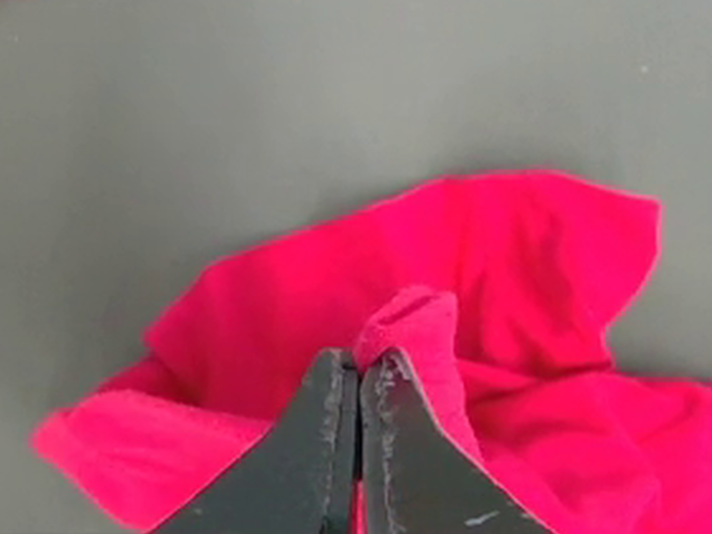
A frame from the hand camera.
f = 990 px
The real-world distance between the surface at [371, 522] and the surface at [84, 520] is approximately 32 centimetres.
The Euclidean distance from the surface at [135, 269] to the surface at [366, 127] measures 11 centimetres.
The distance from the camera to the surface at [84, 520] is 38 centimetres.
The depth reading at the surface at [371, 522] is 8 centimetres.
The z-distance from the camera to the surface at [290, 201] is 40 centimetres.
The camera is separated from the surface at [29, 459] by 38 centimetres.
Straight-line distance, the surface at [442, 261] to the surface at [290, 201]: 7 centimetres.
